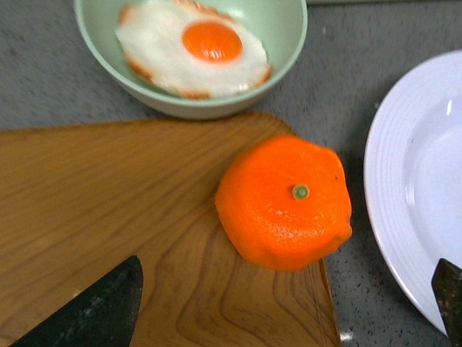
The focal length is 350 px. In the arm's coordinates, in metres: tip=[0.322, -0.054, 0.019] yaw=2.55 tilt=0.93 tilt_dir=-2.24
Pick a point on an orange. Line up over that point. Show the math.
Orange: at (283, 199)
Where the gripper would land: (246, 312)
Offset right in the image ≈ 0.010 m
Offset up in the image ≈ 0.045 m
Image right, in the arm's axes = (cos(yaw), sin(yaw)) = (cos(2.55), sin(2.55)) = (-0.830, 0.558)
Image up, in the arm's axes = (-sin(yaw), cos(yaw)) = (-0.558, -0.830)
Move = offset right × image right + offset up × image up = 0.010 × (-0.830, 0.558) + 0.045 × (-0.558, -0.830) = (-0.033, -0.032) m
Target = tip + move = (0.322, -0.054) + (-0.033, -0.032) = (0.289, -0.086) m
Length of the move = √((-0.033)² + (-0.032)²) = 0.046 m
Already lined up (within 0.02 m)? 0.046 ≥ 0.02, so no
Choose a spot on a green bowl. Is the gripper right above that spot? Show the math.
Green bowl: at (275, 16)
Where the gripper would land: (246, 312)
Offset right in the image ≈ 0.010 m
Offset up in the image ≈ 0.188 m
Image right, in the arm's axes = (cos(yaw), sin(yaw)) = (cos(2.55), sin(2.55)) = (-0.830, 0.558)
Image up, in the arm's axes = (-sin(yaw), cos(yaw)) = (-0.558, -0.830)
Move = offset right × image right + offset up × image up = 0.010 × (-0.830, 0.558) + 0.188 × (-0.558, -0.830) = (-0.113, -0.150) m
Target = tip + move = (0.322, -0.054) + (-0.113, -0.150) = (0.209, -0.204) m
Length of the move = √((-0.113)² + (-0.150)²) = 0.188 m
Lined up (within 0.02 m)? 0.188 ≥ 0.02, so no
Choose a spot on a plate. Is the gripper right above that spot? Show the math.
Plate: at (448, 160)
Where the gripper would land: (246, 312)
Offset right in the image ≈ 0.147 m
Offset up in the image ≈ 0.111 m
Image right, in the arm's axes = (cos(yaw), sin(yaw)) = (cos(2.55), sin(2.55)) = (-0.830, 0.558)
Image up, in the arm's axes = (-sin(yaw), cos(yaw)) = (-0.558, -0.830)
Move = offset right × image right + offset up × image up = 0.147 × (-0.830, 0.558) + 0.111 × (-0.558, -0.830) = (-0.184, -0.010) m
Target = tip + move = (0.322, -0.054) + (-0.184, -0.010) = (0.138, -0.064) m
Length of the move = √((-0.184)² + (-0.010)²) = 0.184 m
Lined up (within 0.02 m)? 0.184 ≥ 0.02, so no
